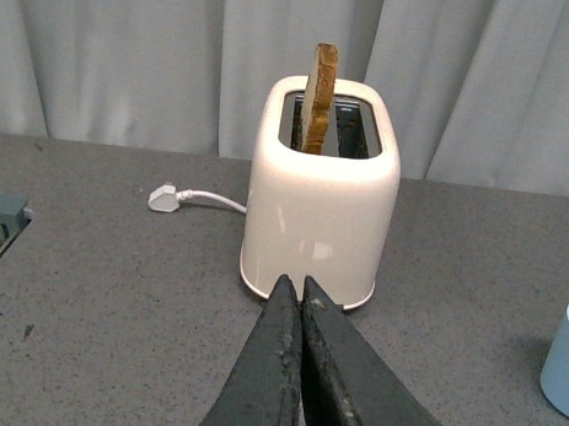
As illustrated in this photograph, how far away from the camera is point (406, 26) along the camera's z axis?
59.0 centimetres

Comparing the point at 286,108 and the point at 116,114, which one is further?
the point at 116,114

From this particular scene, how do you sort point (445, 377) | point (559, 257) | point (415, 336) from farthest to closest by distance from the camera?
point (559, 257) → point (415, 336) → point (445, 377)

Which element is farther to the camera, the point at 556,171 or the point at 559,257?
the point at 556,171

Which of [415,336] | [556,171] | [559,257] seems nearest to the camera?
[415,336]

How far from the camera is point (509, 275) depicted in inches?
22.54

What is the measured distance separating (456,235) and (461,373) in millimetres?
222

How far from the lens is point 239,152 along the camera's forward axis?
725 millimetres

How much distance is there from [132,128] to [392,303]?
17.95 inches

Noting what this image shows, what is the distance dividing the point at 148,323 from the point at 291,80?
11.55 inches

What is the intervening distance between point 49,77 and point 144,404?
0.518 metres

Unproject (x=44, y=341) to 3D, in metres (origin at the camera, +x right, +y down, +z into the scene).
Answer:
(-0.212, 0.114, 0.418)

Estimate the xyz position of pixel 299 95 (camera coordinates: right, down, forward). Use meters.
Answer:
(0.015, -0.124, 0.514)

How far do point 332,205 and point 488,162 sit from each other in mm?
384

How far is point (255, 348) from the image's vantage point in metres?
0.076

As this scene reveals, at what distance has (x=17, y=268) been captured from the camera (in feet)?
1.615

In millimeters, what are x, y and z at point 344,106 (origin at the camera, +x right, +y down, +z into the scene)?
(63, -114, 529)

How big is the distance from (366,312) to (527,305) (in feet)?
0.577

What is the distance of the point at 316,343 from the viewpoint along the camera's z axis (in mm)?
80

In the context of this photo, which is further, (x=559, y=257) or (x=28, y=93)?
(x=28, y=93)

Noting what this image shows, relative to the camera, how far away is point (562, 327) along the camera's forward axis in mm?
416

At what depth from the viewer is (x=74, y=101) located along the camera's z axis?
70.5 cm

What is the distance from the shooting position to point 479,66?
60.9 cm
